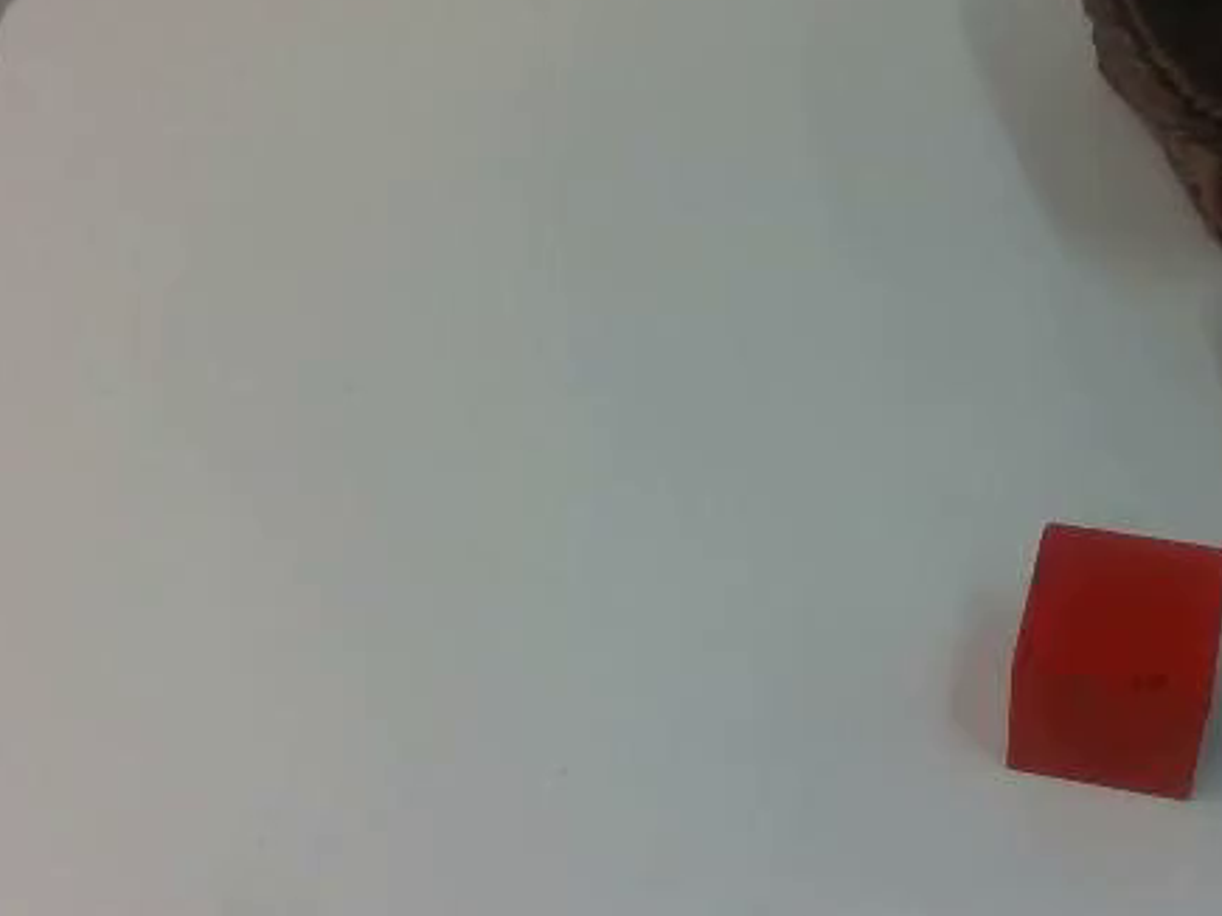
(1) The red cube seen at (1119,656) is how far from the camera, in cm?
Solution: 42.4 centimeters
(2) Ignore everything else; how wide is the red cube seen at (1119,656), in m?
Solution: 0.049 meters
